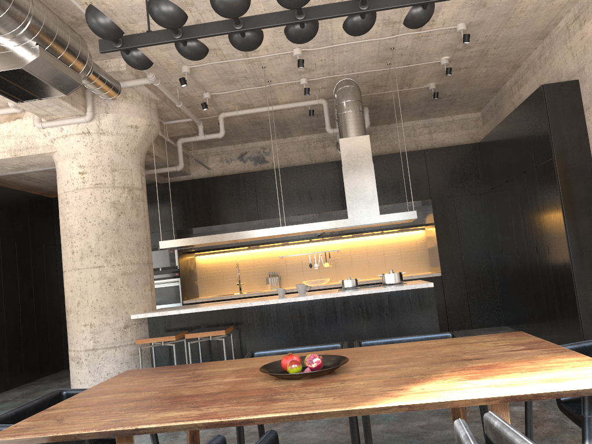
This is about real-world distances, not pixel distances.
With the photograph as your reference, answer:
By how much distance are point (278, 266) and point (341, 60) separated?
4.41m

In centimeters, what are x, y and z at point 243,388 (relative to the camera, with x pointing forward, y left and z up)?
(231, 24, -75)

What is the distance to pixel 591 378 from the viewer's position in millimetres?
1832

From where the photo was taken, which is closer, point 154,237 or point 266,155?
point 154,237

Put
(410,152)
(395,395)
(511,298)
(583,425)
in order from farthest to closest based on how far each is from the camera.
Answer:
1. (410,152)
2. (511,298)
3. (583,425)
4. (395,395)

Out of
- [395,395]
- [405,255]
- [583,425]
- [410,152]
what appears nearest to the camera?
[395,395]

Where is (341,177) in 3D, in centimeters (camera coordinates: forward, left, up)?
(867, -78, 75)

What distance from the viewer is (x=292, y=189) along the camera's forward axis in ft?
28.7

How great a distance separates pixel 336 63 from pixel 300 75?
52 centimetres

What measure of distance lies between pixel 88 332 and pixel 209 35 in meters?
4.51

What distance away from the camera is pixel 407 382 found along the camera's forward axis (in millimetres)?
2073

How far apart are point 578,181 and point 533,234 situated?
1086 millimetres

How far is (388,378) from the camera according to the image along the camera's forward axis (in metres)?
2.18

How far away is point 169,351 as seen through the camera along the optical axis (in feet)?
20.5

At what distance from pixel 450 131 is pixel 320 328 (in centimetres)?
544

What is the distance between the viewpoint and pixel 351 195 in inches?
243

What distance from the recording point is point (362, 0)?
2.50 metres

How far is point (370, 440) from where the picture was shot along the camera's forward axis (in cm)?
288

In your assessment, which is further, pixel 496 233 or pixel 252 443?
pixel 496 233

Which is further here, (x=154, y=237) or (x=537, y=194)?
(x=154, y=237)

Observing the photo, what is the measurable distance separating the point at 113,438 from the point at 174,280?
6065 mm

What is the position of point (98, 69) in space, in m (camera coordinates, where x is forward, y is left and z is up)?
(5.05, 1.95, 1.51)

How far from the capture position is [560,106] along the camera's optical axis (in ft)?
18.8
